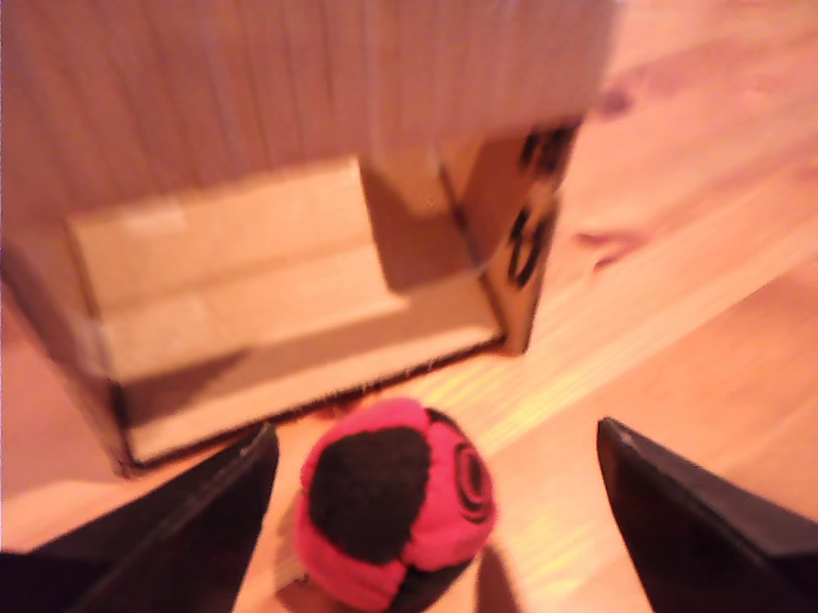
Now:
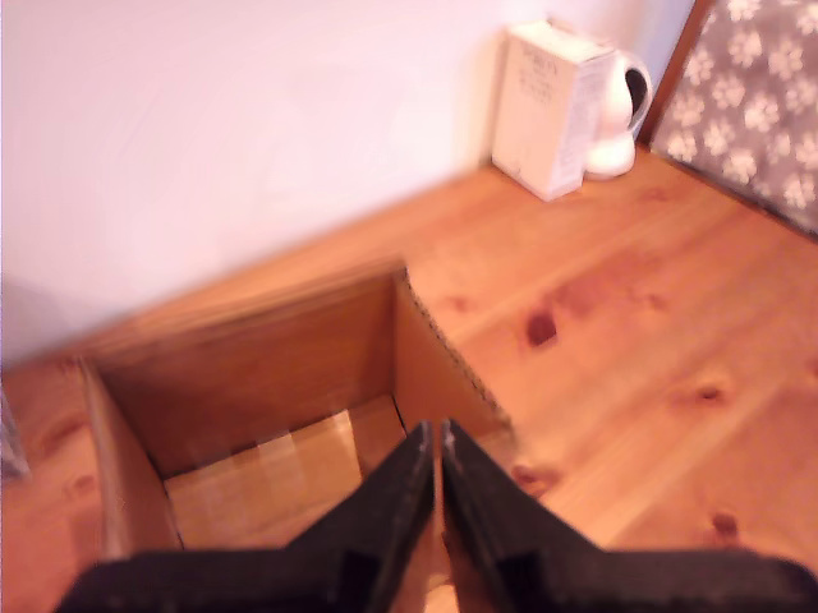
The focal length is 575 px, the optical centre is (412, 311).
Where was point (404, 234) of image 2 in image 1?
hidden
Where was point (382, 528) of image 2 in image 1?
on the gripper
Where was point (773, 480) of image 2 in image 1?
out of view
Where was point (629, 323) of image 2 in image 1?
[732, 104]
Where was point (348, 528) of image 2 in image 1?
on the gripper
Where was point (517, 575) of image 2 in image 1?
on the gripper
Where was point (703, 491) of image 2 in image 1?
out of view
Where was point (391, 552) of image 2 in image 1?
on the gripper
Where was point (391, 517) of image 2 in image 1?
on the gripper
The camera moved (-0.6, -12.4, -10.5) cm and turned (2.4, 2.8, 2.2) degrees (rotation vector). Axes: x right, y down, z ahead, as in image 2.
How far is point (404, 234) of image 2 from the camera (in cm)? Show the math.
Same point in image 1: hidden, so can't triangulate
Depth ≈ 53.1 cm
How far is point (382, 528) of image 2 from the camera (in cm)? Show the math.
Same point in image 1: it moves with the camera, so can't triangulate
Depth ≈ 8.3 cm
